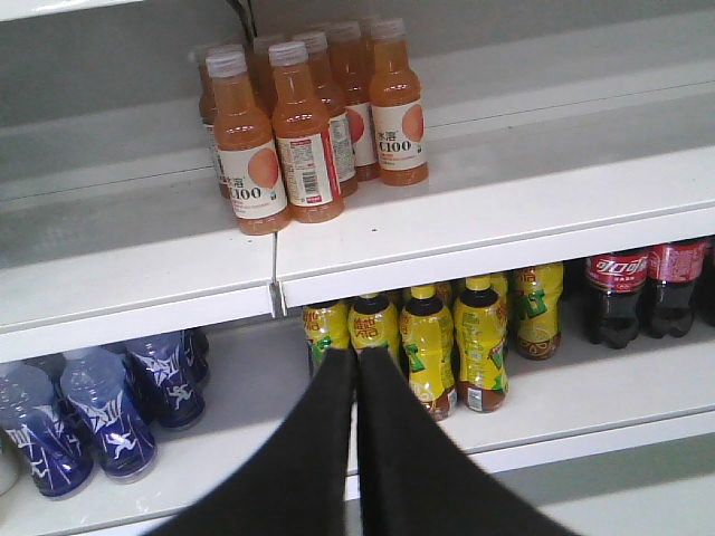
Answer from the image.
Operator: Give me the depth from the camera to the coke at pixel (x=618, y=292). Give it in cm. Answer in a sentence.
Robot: The coke at pixel (x=618, y=292) has a depth from the camera of 77.0 cm.
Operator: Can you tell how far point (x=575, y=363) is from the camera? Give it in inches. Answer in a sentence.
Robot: The estimated depth of point (x=575, y=363) from the camera is 31.8 in.
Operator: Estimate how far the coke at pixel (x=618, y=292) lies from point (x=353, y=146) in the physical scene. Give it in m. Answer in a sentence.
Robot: Measured point to point, point (x=353, y=146) and the coke at pixel (x=618, y=292) are 0.417 m apart.
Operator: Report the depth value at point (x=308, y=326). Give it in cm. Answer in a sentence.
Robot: The camera sees point (x=308, y=326) at a depth of 74.0 cm.
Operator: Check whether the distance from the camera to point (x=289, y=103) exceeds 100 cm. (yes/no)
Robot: No
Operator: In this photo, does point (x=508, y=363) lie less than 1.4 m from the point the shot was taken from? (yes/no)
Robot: Yes
